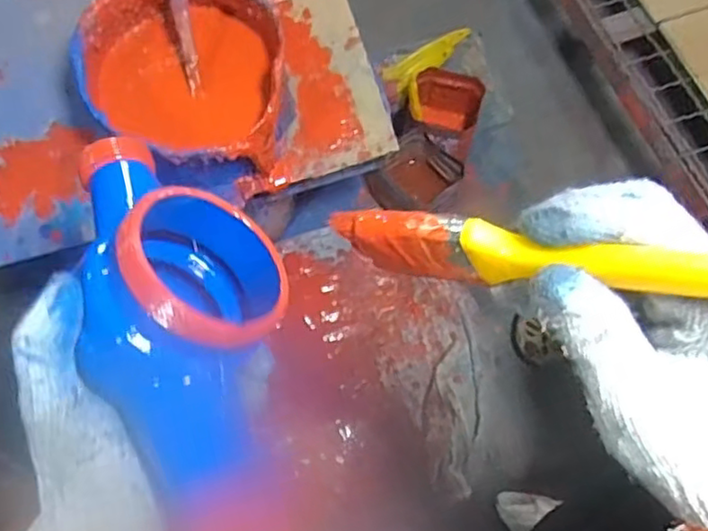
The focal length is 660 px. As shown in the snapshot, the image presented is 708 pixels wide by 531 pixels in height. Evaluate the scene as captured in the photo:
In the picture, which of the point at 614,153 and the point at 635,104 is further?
the point at 614,153

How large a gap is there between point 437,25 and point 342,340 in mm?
475

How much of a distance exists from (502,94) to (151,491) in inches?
28.67

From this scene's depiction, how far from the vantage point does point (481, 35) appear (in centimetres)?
91.3

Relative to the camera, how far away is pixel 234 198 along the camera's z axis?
573 mm

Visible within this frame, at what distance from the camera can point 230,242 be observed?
340 millimetres

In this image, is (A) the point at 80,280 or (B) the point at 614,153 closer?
(A) the point at 80,280

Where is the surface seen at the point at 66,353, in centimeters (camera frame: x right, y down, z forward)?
(-12.4, 3.8, 28.3)

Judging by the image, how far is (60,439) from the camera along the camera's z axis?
0.925 ft

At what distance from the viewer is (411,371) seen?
73.8cm

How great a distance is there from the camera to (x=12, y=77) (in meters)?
0.588

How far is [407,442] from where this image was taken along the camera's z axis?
712 mm

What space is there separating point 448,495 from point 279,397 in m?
0.211

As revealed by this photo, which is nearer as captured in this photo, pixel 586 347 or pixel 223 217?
pixel 586 347

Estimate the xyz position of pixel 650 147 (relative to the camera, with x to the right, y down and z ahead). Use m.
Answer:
(0.341, -0.135, 0.751)

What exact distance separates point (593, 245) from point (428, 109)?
638mm

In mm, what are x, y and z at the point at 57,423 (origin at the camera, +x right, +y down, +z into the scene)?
(-127, 68, 282)

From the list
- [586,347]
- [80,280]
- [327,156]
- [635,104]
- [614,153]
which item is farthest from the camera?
[614,153]

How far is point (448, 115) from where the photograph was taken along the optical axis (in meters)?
0.838

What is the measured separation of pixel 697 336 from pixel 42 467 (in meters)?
0.268

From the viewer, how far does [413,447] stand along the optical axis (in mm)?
709

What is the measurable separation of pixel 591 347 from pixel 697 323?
0.036 m

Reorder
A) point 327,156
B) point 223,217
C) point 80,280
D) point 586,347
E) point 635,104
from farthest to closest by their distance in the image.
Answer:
point 635,104, point 327,156, point 223,217, point 80,280, point 586,347
